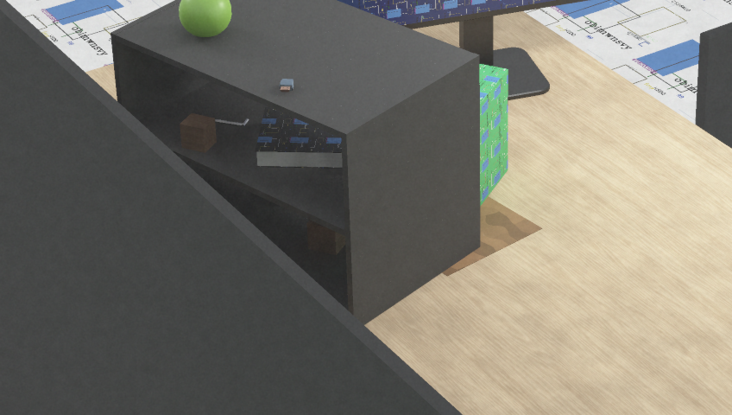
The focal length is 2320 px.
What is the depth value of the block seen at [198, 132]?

3.59 m

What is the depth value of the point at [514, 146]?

3.94 m

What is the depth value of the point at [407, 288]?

3.56 m

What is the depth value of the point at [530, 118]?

4.02 m

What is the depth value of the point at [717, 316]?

3.50 m

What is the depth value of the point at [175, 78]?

3.73 m

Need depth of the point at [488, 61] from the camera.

4.13 m

